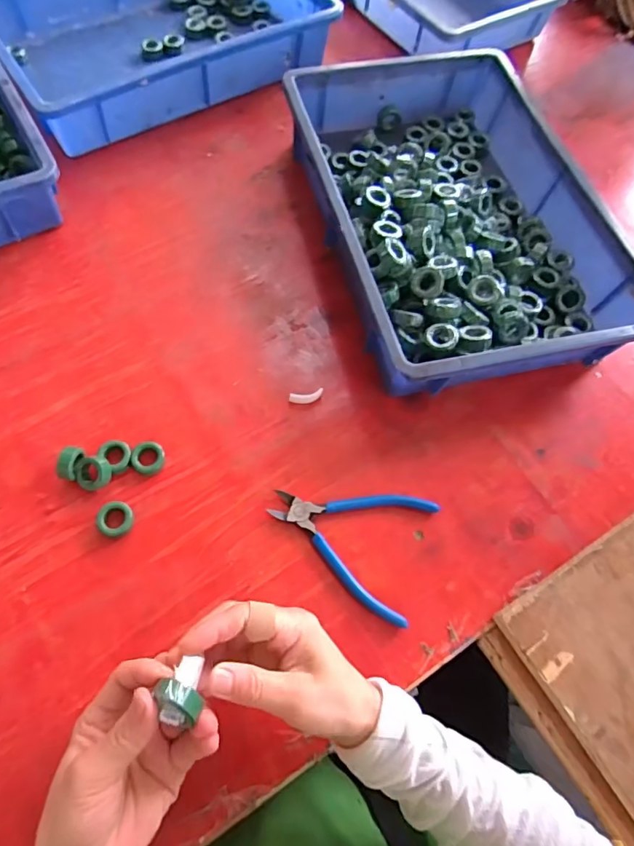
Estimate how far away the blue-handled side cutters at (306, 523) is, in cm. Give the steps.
Edges: (267, 510), (439, 509)
True size ≈ 15.6 cm
Size in pixels = √((439 - 267)² + (510 - 509)²) = 172 px
Focal length ≈ 490 px
Depth = focal length × true size / size in pixels = 490 × 15.6 / 172 = 44.4 cm
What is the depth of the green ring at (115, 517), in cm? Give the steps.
Edges: (95, 520), (134, 519)
True size ≈ 3.5 cm
Size in pixels = √((134 - 95)² + (520 - 519)²) = 39 px
Depth = focal length × true size / size in pixels = 490 × 3.5 / 39 = 44.0 cm
